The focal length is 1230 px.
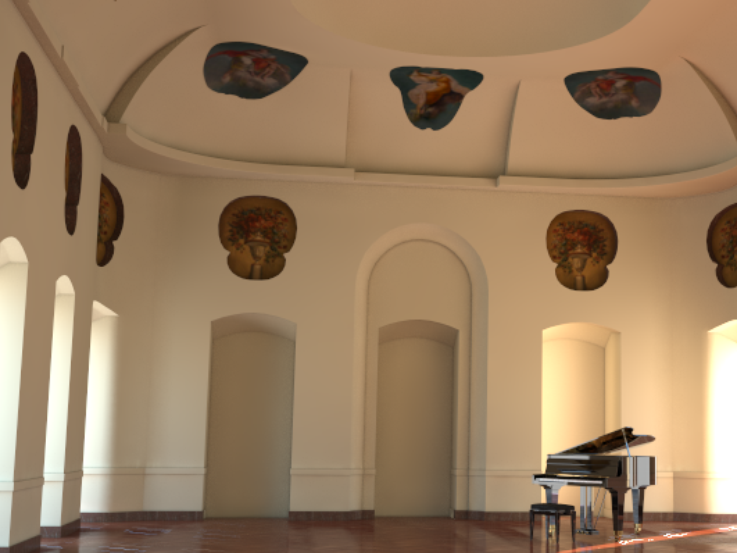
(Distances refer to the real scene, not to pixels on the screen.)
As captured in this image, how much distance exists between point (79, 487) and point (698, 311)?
9.85 meters

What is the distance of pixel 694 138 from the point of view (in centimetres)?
1872

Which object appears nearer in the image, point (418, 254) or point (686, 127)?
point (686, 127)

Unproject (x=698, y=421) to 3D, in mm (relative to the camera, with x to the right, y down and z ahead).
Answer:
(5322, 2347, 19478)

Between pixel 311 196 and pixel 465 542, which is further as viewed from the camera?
pixel 311 196

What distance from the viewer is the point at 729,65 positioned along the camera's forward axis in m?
17.0

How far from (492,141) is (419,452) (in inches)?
208

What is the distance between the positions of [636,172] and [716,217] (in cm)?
154

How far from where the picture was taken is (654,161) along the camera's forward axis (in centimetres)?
1941

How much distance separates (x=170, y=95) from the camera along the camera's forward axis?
59.7 ft

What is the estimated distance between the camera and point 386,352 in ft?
67.8

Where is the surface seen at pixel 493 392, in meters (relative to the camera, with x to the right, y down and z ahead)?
(2.00, 1.86, 19.67)

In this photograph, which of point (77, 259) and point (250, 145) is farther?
point (250, 145)

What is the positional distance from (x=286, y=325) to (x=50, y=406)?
15.8ft

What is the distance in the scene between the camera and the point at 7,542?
12.9 metres

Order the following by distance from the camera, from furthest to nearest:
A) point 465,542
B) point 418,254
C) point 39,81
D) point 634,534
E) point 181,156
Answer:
point 418,254, point 181,156, point 634,534, point 465,542, point 39,81

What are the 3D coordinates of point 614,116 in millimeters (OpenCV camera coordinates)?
(3905, -2556, 19287)

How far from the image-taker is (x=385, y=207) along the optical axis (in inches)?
785

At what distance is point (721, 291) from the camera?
1940 centimetres

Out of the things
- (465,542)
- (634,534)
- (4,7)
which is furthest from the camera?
(634,534)

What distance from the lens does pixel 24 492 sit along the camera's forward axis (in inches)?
534

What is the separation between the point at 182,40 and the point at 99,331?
4669 millimetres

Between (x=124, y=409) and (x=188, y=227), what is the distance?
2967 mm
